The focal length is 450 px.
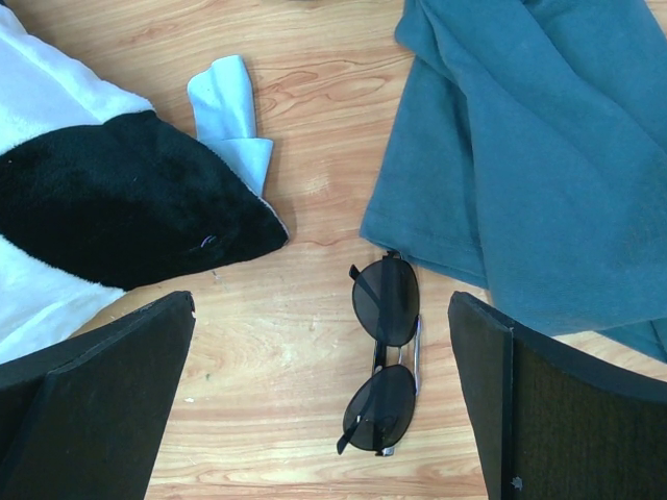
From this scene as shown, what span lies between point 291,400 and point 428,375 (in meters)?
0.106

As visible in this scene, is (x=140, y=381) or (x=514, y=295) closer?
(x=140, y=381)

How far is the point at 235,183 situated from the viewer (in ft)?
1.020

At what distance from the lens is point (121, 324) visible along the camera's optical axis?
0.368 feet

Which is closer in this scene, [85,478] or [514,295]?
[85,478]

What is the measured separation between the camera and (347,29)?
0.335 meters

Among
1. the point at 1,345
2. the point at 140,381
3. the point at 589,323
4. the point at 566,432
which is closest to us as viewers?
the point at 566,432

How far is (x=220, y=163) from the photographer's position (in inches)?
12.28

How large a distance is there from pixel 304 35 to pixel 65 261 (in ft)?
0.767

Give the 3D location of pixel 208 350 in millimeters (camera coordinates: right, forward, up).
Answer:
(-99, 357, -80)

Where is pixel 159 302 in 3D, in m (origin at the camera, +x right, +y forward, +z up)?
(-0.051, 0.132, -0.015)

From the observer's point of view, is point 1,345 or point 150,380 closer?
point 150,380

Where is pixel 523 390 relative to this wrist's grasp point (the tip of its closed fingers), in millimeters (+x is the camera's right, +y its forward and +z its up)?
(44, -58, -10)

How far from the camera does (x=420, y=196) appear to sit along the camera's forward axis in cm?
31.9

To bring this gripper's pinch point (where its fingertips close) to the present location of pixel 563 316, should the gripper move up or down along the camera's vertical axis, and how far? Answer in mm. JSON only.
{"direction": "down", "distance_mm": 22}

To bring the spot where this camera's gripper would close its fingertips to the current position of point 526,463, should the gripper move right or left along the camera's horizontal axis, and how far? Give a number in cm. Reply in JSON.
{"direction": "right", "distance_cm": 4.4}

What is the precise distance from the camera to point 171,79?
0.365m

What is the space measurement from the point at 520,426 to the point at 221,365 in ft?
0.969

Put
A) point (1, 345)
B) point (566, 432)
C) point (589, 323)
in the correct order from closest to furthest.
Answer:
point (566, 432)
point (589, 323)
point (1, 345)

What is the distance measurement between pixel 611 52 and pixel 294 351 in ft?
0.969

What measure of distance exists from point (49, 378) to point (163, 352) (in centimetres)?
4.8

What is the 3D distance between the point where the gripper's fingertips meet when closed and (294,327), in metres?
0.198

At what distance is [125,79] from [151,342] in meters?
0.329

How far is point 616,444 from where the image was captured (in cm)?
6.1

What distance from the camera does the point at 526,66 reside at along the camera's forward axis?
277 millimetres

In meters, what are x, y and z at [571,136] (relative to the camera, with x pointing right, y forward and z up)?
(0.146, 0.271, 0.069)

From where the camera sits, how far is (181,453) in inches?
14.23
